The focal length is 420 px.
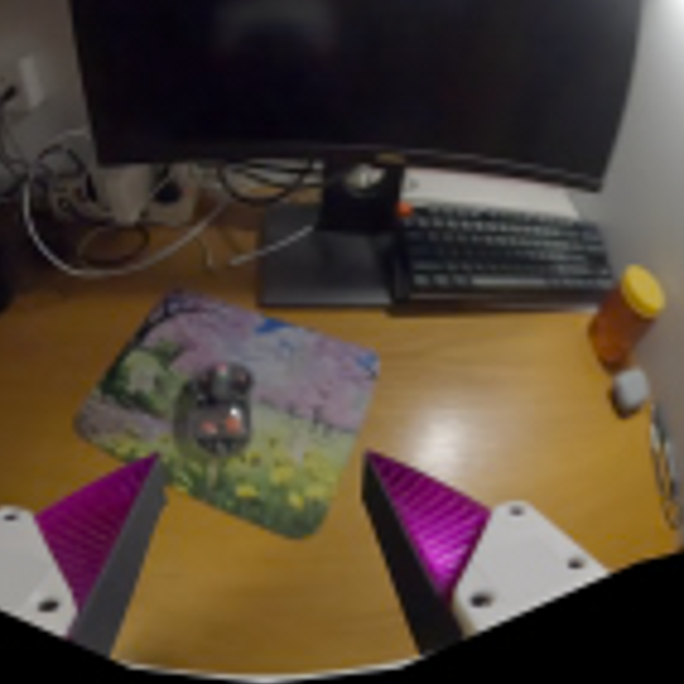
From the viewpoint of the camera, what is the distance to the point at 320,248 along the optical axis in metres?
0.54

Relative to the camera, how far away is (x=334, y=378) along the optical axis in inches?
17.23

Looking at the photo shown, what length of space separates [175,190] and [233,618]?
1.768ft

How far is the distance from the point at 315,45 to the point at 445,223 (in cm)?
28.6

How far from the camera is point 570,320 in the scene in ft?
1.76

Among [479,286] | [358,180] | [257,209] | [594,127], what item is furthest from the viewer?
[257,209]

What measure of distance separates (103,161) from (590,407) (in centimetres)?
60.5

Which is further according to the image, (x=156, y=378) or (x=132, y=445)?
(x=156, y=378)

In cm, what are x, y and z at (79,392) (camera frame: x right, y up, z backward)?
(-27.2, -6.0, -38.1)

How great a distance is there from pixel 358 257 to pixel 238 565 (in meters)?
0.39

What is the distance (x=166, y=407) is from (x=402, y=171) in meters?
0.38

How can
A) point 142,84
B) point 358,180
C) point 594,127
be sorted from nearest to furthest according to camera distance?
1. point 142,84
2. point 594,127
3. point 358,180

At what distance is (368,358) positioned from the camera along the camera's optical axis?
1.500 feet

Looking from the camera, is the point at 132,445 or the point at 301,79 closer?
the point at 301,79

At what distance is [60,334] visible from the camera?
16.42 inches

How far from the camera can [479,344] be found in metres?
0.49

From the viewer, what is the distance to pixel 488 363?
0.48 meters

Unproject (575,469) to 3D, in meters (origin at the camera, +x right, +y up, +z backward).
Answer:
(0.272, -0.148, -0.407)

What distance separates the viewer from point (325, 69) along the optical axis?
29.3cm

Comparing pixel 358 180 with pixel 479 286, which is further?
pixel 358 180

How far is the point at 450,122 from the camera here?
1.124 feet

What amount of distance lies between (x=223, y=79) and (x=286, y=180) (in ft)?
1.06

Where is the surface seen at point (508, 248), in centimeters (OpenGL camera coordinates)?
(22.0, 11.5, -51.0)
